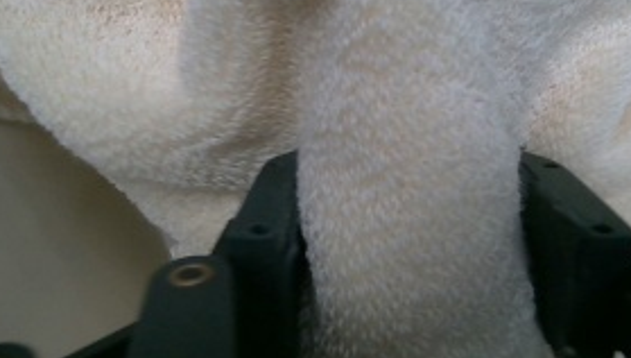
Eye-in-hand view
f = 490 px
What's the camera depth reading for the point at (x=238, y=53)?
Somewhere near 9.2 centimeters.
is the camera less than 3.2 centimeters away from the towel at (x=412, y=232)
no
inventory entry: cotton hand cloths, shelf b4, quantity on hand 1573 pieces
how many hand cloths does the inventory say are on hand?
1573 pieces
Find the depth of the point at (x=482, y=121).
Maybe 7.7 centimeters.
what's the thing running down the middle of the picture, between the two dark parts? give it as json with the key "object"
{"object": "fuzzy cream-colored cloth"}
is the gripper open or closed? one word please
open
Compared with the point at (x=514, y=184), is the point at (x=53, y=116) closer to the camera?
no
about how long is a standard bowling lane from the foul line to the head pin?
it's about 60 feet, or roughly 18.3 meters.
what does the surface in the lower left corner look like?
it's a plain, smooth beige or greyish surface.
